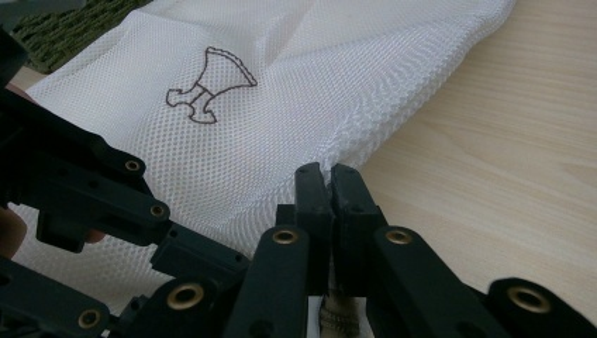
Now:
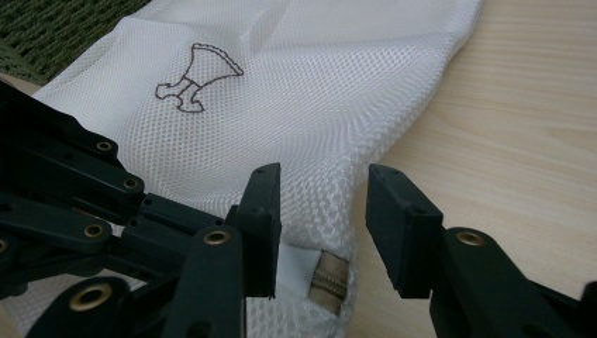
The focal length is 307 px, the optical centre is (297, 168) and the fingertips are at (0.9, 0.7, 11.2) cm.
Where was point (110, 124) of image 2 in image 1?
[116, 130]
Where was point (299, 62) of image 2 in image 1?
[311, 68]
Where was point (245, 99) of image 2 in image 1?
[258, 110]
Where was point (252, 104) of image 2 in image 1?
[264, 116]
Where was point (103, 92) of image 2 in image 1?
[109, 90]
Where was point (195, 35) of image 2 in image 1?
[208, 37]
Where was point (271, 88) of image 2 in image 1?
[282, 97]
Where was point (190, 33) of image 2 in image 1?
[204, 34]
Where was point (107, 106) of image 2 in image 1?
[114, 108]
